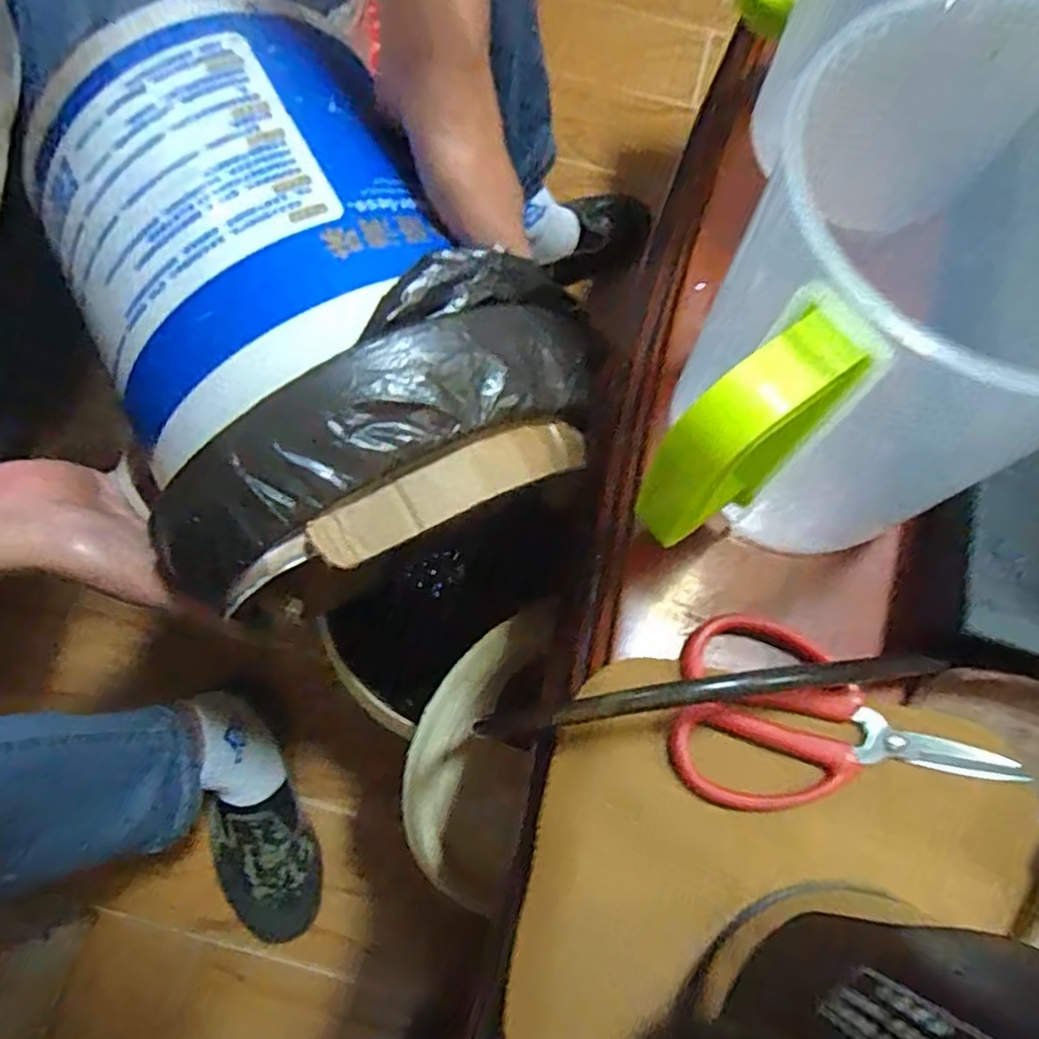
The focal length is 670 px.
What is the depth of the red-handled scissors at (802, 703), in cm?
27.6
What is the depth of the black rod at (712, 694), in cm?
25.4
